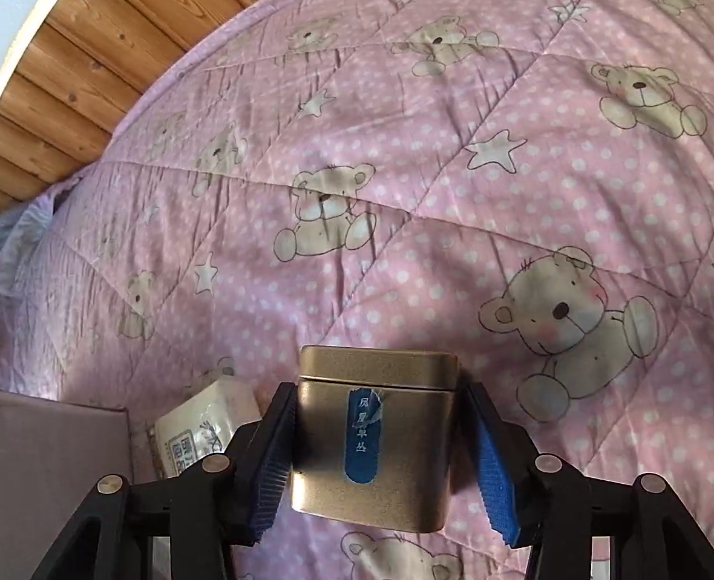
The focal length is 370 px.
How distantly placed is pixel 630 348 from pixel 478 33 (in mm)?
191

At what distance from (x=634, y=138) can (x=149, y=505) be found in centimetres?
20.9

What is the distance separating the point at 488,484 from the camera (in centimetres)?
8.2

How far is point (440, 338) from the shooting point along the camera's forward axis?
13.9 centimetres

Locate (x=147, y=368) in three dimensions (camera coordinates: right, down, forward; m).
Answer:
(-0.145, 0.053, 0.225)

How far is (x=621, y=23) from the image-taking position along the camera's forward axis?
13.3cm

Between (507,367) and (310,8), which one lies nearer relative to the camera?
(507,367)

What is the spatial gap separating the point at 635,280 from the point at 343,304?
12.1cm

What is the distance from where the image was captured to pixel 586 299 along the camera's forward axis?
0.116 meters

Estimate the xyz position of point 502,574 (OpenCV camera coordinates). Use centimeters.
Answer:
(5.2, 10.5, 10.0)

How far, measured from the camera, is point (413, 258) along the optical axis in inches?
6.06

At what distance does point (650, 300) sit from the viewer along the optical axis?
4.06 inches

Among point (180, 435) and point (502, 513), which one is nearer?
point (502, 513)

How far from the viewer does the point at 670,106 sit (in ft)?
0.369

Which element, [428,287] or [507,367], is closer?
[507,367]

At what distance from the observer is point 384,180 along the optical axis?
174 mm

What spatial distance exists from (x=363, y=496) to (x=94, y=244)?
1.301 ft
